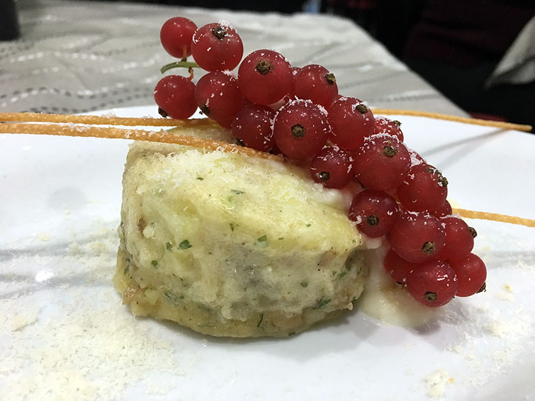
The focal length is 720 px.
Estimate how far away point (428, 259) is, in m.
0.13
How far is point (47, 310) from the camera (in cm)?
13.3
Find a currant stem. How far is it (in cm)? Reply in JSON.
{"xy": [179, 65], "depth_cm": 13.5}
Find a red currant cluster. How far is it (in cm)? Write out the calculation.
Location: (330, 152)
Endpoints: (167, 22), (485, 277)
Apparent size = sqrt((485 - 167)^2 + (277 - 22)^2) = 408 px
True size: about 7.3 cm
Distance from the camera = focal length * true size / apparent size = 720 * 7.3 / 408 = 12.9 cm
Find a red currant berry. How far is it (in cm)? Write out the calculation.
Location: (300, 129)
Endpoints: (300, 100), (300, 158)
Apparent size = 158 - 100 = 58 px
True size: about 1.0 cm
Distance from the camera = focal length * true size / apparent size = 720 * 1.0 / 58 = 12.4 cm
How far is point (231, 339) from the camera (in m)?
0.13
